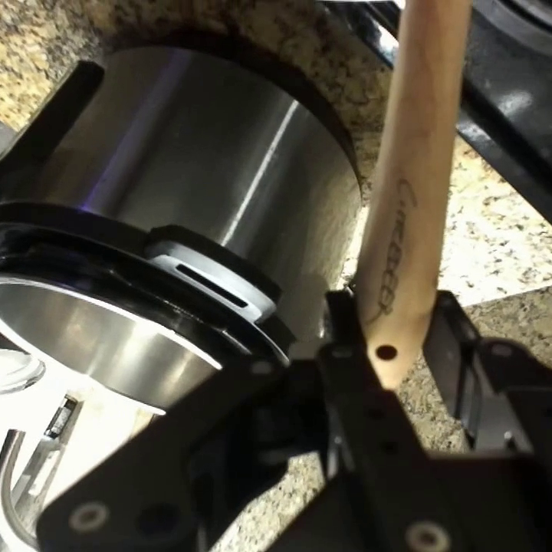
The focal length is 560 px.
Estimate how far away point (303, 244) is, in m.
0.352
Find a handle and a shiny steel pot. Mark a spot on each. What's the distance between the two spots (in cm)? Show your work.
Handle: pixel (396, 277), depth ≈ 14.7 cm
Shiny steel pot: pixel (171, 175), depth ≈ 31.4 cm
Offset in the image plane ≈ 11.1 cm
Depth offset = 31.4 − 14.7 = 16.7 cm
Distance = √(offset in the image plane² + depth offset²) = √(11.1² + 16.7²) = 20.1 cm
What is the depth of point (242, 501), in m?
0.115
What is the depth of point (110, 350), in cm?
44.5
